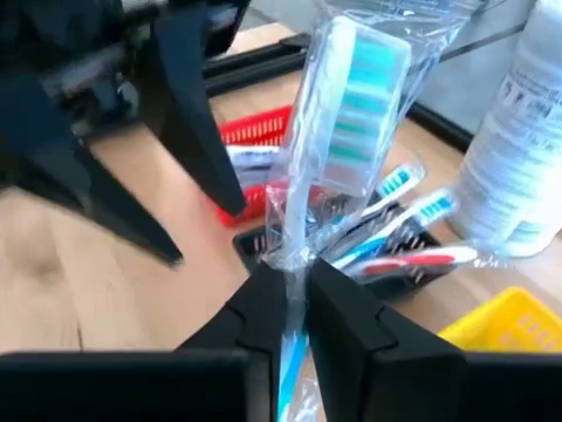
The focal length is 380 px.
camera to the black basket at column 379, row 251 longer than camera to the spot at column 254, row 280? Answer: yes
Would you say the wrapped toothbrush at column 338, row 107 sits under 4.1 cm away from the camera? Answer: no
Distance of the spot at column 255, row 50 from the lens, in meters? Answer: around 0.654 m
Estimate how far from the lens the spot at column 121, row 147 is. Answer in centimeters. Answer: around 49.4 cm
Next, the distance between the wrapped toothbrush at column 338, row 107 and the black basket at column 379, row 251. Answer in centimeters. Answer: around 25.0 cm
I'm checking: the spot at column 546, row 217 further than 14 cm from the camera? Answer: yes
